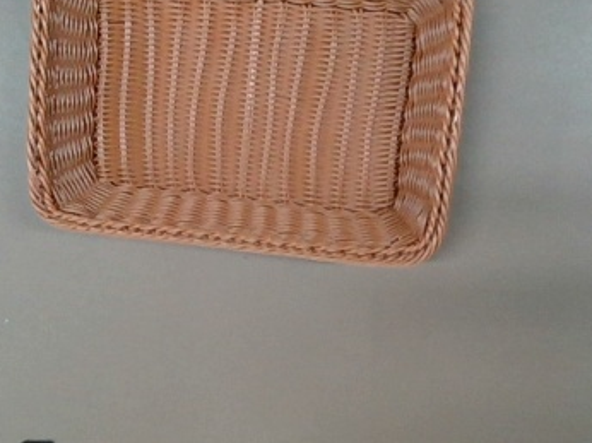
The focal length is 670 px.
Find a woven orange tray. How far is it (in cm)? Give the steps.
Location: (252, 93)
Edge pixels: (31, 70), (458, 115)
Size in pixels = √((458 - 31)² + (115 - 70)²) = 429 px
Physical size ≈ 34.3 cm
Depth = focal length · physical size / size in pixels = 670 · 34.3 / 429 = 53.6 cm
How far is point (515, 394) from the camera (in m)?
0.63
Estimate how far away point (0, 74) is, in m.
0.59
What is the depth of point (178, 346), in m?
0.63
